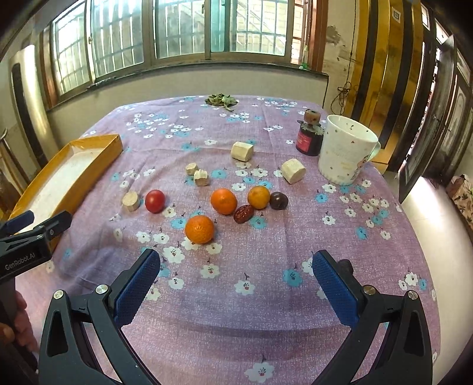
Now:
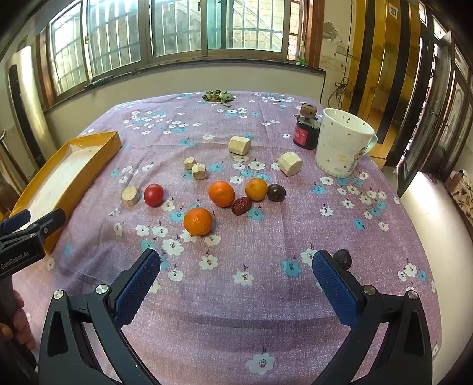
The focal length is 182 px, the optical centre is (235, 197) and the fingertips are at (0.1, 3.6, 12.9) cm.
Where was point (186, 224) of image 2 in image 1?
[188, 232]
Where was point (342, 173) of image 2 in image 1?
[345, 180]
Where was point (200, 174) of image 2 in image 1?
[202, 181]
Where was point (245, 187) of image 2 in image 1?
[247, 195]
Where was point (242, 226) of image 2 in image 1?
[244, 234]
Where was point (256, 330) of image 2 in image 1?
[256, 339]
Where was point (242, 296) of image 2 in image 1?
[243, 305]
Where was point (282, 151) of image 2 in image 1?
[285, 157]
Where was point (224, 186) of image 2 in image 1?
[226, 193]
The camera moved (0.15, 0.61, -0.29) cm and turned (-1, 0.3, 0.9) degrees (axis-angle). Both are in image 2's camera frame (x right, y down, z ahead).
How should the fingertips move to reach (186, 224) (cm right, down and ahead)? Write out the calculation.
Match in image 1: (188, 232)
Lens distortion: small
With the camera's turn undone = (188, 232) rotated by (1, -0.3, -0.9) degrees = (188, 230)
Disparity in y = 230 - 224 = 6 px, too small to triangulate
Depth ≈ 20.5 cm
Right of the camera = (x - centre x) * depth / focal length = (186 - 235) * 20.5 / 182 = -5.5 cm
Down from the camera = (y - centre y) * depth / focal length = (224 - 197) * 20.5 / 182 = 3.0 cm
From the fingertips = (right, down, depth) - fingertips = (-5.5, 3.0, 20.5) - (0.1, 3.6, 12.9) = (-5.6, -0.6, 7.6) cm
Would the fingertips close on that exact spot? no
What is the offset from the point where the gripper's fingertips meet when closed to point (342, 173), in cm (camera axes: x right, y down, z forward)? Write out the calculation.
Match in image 1: (345, 180)
Lens distortion: too large to triangulate
Depth ≈ 28.6 cm
Right of the camera ≈ 19.4 cm
Down from the camera ≈ -4.4 cm
From the fingertips = (right, down, depth) - fingertips = (19.4, -4.4, 28.6) - (0.1, 3.6, 12.9) = (19.3, -8.0, 15.7) cm
Would the fingertips close on that exact spot? no
